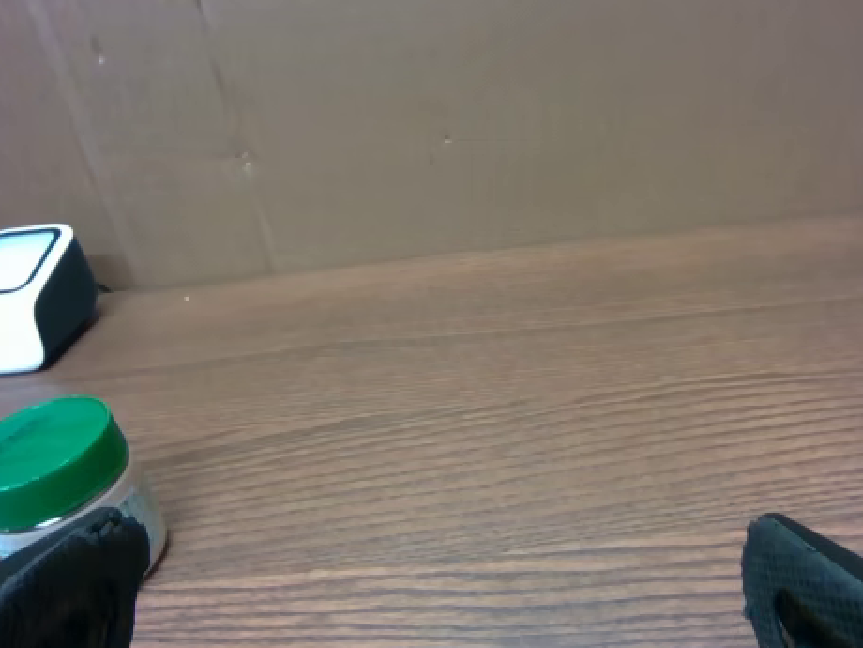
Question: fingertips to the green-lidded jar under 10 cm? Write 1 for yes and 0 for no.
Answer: 0

